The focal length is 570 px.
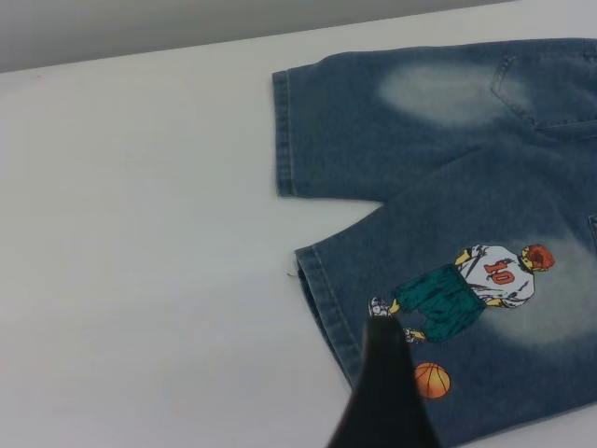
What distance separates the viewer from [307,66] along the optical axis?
664 mm

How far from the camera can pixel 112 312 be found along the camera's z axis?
0.490m

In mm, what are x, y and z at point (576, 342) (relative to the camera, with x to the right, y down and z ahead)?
(214, 87, 454)

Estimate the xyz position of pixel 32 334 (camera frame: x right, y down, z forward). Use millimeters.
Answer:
(-227, 86, 480)

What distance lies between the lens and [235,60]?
68.7 cm

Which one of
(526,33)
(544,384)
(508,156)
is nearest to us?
(544,384)

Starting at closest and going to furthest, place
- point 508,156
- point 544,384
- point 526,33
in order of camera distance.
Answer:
point 544,384 < point 508,156 < point 526,33

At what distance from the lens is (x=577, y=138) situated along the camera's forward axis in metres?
0.581

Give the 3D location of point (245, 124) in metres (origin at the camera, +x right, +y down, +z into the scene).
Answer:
(-0.064, -0.116, 0.621)

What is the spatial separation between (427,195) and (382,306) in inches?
4.80

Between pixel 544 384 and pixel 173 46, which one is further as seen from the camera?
pixel 173 46

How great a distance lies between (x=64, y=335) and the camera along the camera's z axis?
1.569 ft

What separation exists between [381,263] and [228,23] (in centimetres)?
42.4

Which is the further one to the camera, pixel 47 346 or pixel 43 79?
pixel 43 79

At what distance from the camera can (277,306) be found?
1.599ft

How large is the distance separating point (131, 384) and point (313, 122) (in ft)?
1.042

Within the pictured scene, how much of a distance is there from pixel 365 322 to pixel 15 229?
0.341 m

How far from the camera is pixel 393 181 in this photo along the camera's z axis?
55.2 centimetres

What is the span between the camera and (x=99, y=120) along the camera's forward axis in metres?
0.631

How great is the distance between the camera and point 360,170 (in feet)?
1.843

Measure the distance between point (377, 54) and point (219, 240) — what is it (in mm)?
300

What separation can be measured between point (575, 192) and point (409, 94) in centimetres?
20.0

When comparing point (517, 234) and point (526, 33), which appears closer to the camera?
point (517, 234)
